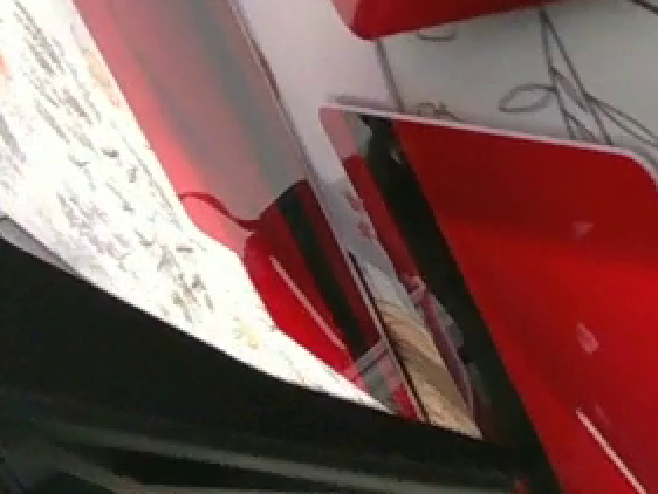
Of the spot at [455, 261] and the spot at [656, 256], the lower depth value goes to the spot at [656, 256].
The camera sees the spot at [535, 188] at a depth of 91mm.
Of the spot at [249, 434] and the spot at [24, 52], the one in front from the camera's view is the spot at [249, 434].
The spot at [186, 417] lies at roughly 122mm from the camera.
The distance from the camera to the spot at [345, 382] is 187mm.
